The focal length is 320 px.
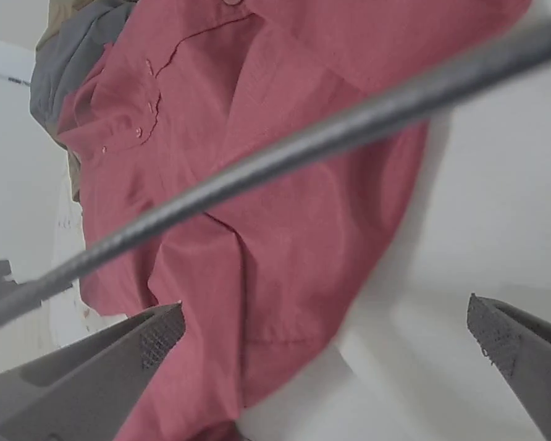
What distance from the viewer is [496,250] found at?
3.62 inches

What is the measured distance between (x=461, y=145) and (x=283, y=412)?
0.156m

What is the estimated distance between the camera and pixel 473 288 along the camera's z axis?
0.320ft

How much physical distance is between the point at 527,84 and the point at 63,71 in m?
0.655

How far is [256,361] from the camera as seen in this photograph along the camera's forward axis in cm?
12.7

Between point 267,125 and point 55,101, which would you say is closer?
point 267,125

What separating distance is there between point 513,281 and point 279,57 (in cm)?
12.6

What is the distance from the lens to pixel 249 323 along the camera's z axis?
134mm

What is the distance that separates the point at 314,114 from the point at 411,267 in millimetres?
70

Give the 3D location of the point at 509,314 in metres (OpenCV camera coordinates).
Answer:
(0.062, 0.029, 0.074)

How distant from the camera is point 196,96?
0.572 ft

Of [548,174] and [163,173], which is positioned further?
[163,173]

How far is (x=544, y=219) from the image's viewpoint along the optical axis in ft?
0.262

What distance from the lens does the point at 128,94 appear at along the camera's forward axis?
34.3cm

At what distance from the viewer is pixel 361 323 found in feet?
0.411

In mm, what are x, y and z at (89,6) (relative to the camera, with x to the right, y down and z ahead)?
(-355, -361, 462)

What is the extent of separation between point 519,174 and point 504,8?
0.056 metres

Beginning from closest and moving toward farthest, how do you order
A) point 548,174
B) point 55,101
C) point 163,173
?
point 548,174
point 163,173
point 55,101

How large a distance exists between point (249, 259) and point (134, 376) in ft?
0.238

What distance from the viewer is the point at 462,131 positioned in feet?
0.330

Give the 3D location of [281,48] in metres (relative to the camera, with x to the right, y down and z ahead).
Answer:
(0.001, -0.075, 0.128)

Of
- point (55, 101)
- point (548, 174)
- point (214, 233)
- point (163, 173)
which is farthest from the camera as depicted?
point (55, 101)

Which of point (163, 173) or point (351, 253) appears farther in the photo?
point (163, 173)
